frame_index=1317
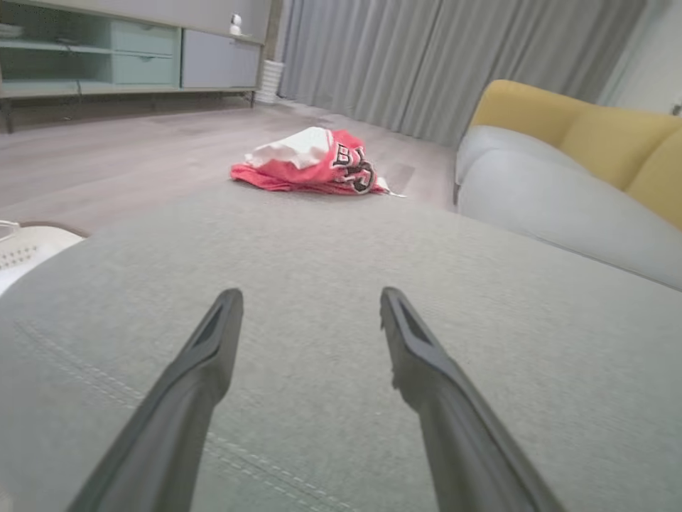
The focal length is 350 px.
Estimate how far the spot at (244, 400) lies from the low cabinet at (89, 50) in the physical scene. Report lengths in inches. 79.0 in
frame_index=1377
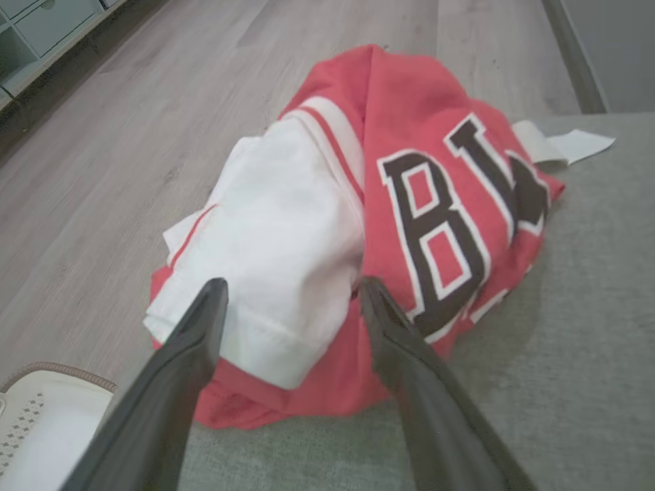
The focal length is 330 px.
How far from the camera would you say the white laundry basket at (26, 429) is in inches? 17.0 in
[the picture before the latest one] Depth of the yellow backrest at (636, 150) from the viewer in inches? 61.2 in
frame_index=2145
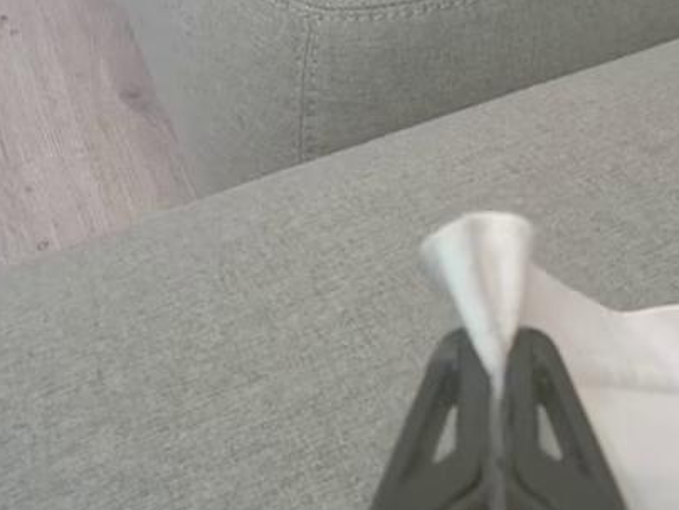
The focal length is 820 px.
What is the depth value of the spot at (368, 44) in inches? 14.7 in
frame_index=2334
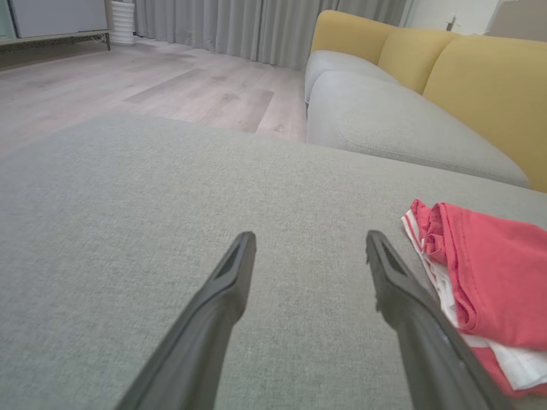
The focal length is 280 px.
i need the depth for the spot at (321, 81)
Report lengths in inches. 53.7 in
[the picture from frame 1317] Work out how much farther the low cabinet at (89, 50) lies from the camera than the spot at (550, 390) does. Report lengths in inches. 49.6 in
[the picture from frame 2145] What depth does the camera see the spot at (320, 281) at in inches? 8.8 in
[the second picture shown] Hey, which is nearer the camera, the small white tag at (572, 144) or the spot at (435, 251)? The spot at (435, 251)
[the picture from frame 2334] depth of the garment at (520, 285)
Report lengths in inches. 7.4 in
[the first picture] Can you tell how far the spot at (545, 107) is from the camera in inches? 100.1 in
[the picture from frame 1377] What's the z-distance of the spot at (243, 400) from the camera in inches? 5.2 in
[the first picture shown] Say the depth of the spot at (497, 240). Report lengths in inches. 17.6 in
